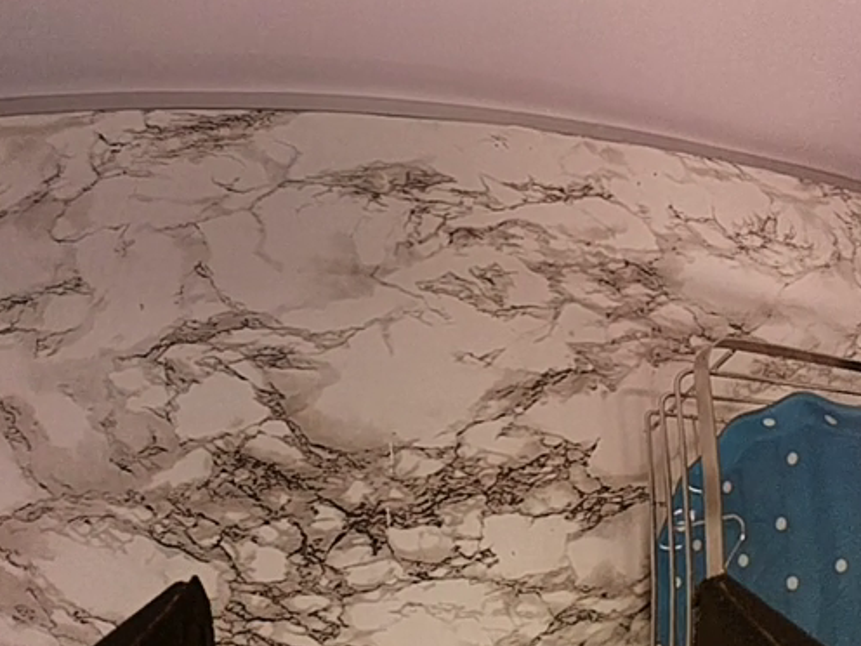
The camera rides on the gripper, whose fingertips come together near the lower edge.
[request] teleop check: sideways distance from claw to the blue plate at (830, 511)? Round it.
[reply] The side offset from the fingertips to the blue plate at (830, 511) works out to 20 centimetres right.
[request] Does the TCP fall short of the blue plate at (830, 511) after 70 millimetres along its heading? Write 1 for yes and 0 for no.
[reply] 1
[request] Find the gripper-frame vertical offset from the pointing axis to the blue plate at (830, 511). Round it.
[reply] The up/down offset of the blue plate at (830, 511) from the tool axis, in the gripper frame, is 11 centimetres down.
